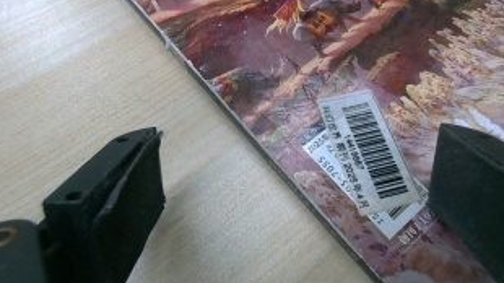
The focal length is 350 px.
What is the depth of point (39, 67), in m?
0.134
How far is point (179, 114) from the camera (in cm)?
12.3
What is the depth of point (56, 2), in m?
0.152
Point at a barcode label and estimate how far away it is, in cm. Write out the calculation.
Position in the image: (371, 148)
Edge pixels: (341, 97), (391, 208)
Size in the image = sqrt((391 - 341)**2 + (208 - 97)**2) = 122 px
Actual size ~ 3.9 cm
Distance from the camera = focal length * actual size / size in the image = 350 * 3.9 / 122 = 11.2 cm
